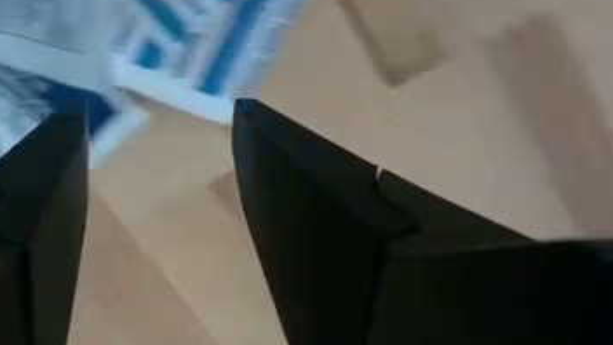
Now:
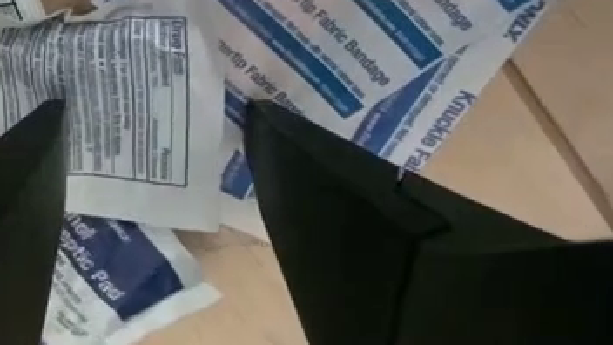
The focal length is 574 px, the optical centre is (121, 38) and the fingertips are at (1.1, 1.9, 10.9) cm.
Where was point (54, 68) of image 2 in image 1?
out of view
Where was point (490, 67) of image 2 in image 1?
out of view
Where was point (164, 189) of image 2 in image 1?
[68, 53]
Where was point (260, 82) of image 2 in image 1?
out of view
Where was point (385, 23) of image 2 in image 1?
out of view
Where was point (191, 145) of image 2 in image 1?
[94, 20]
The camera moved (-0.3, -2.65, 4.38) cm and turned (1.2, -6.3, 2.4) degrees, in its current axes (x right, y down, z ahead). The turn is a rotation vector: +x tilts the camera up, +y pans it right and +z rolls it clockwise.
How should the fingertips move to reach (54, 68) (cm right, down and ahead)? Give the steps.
In image 1: out of view, so can't triangulate
Depth ≈ 11.5 cm
Right of the camera = (x - centre x) * depth / focal length = (54 - 121) * 11.5 / 574 = -1.3 cm
Down from the camera = (y - centre y) * depth / focal length = (68 - 38) * 11.5 / 574 = 0.6 cm
Offset = (right, down, depth) - fingertips = (-1.3, 0.6, 11.5) - (1.1, 1.9, 10.9) = (-2.4, -1.3, 0.6) cm
Would the fingertips close on that exact spot? maybe
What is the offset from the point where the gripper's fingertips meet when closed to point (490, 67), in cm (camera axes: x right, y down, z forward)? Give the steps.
In image 1: out of view, so can't triangulate
Depth ≈ 10.1 cm
Right of the camera = (x - centre x) * depth / focal length = (490 - 121) * 10.1 / 574 = 6.5 cm
Down from the camera = (y - centre y) * depth / focal length = (67 - 38) * 10.1 / 574 = 0.5 cm
Offset = (right, down, depth) - fingertips = (6.5, 0.5, 10.1) - (1.1, 1.9, 10.9) = (5.4, -1.4, -0.8) cm
Would the fingertips close on that exact spot? no
